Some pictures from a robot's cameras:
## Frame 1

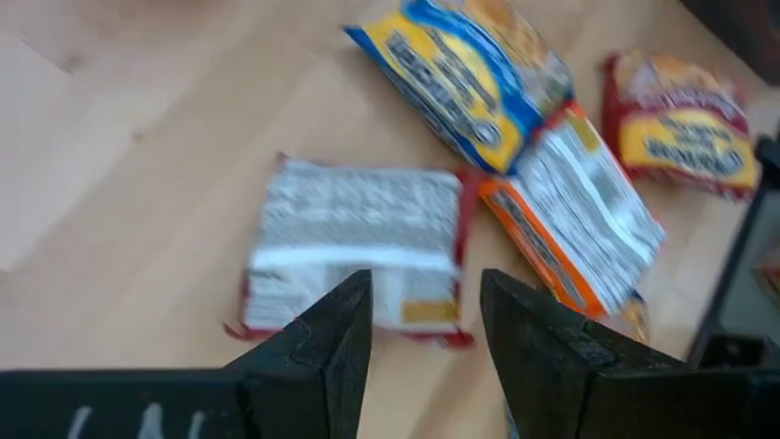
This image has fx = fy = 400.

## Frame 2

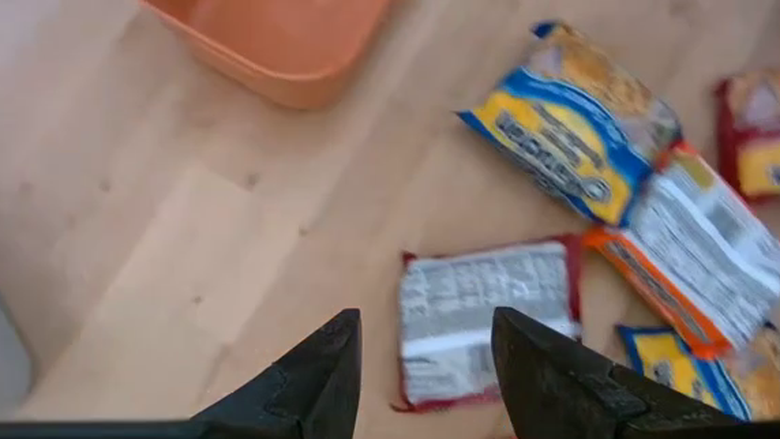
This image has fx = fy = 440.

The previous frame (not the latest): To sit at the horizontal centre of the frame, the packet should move left.
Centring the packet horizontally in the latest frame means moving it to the left.
